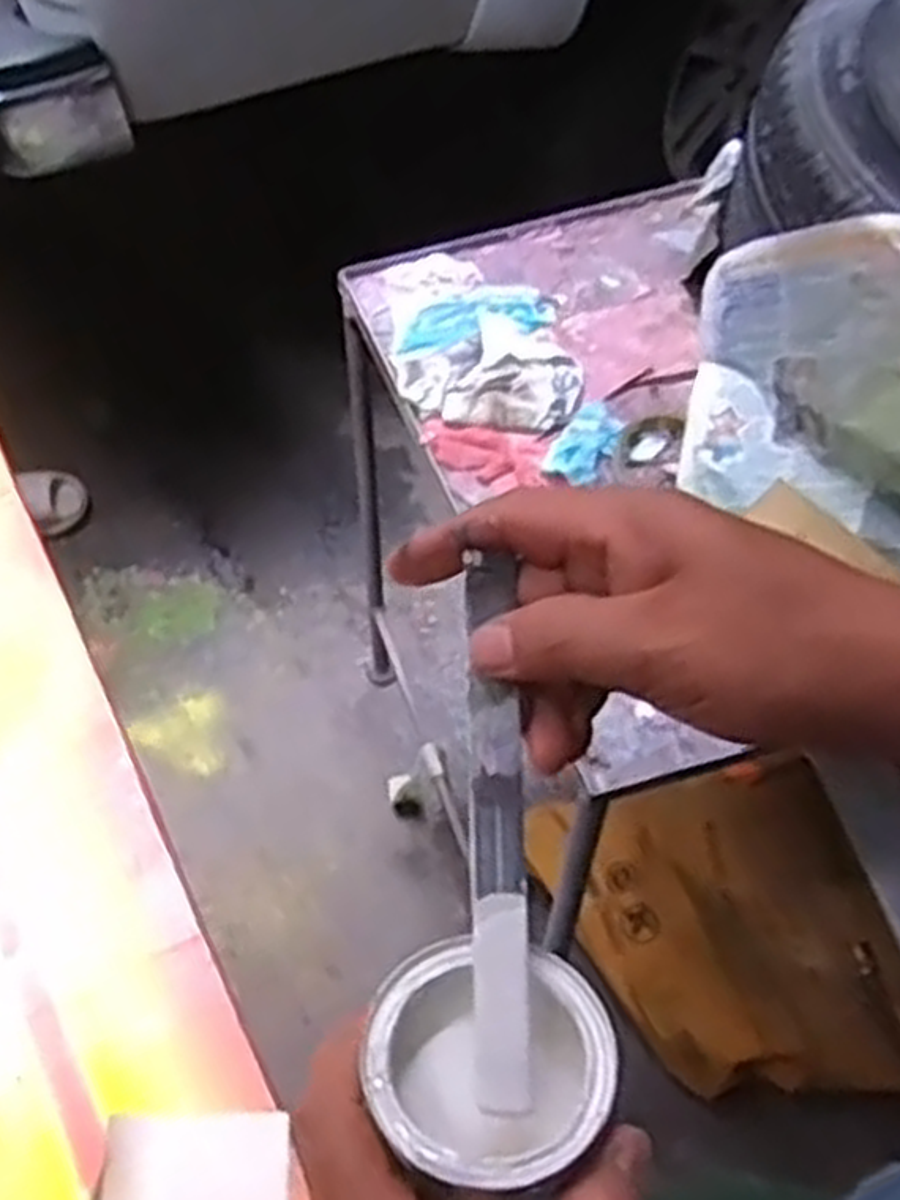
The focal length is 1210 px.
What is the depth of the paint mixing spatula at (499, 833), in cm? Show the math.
Opposite edges: (492, 549), (502, 1117)
Physical span: about 17.1 cm
Span in the image = sqrt((502 - 492)^2 + (1117 - 549)^2) = 568 px
Distance from the camera = focal length * physical span / span in the image = 1210 * 17.1 / 568 = 36.4 cm
